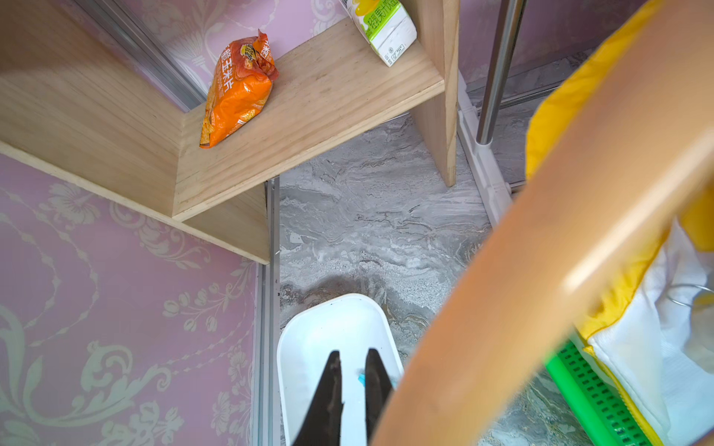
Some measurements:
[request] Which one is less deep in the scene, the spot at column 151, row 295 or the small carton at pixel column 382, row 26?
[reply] the small carton at pixel column 382, row 26
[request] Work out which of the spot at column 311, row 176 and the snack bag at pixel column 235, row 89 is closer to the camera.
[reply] the snack bag at pixel column 235, row 89
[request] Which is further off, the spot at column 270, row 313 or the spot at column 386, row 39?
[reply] the spot at column 270, row 313
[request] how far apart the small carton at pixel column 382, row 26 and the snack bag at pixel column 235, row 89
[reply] 183 millimetres
